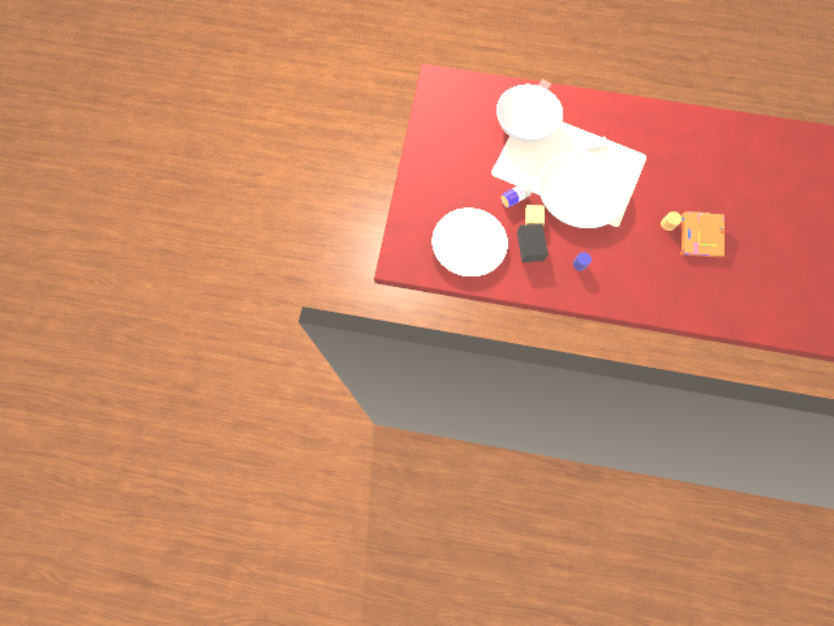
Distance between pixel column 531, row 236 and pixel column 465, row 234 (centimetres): 14.2
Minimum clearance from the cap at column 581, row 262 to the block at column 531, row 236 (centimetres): 6.3
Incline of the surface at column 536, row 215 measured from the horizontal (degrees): 1
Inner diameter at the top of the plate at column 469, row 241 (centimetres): 16.3
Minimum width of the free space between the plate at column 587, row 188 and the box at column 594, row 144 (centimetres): 1.9
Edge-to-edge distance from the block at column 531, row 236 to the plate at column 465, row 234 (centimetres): 2.7
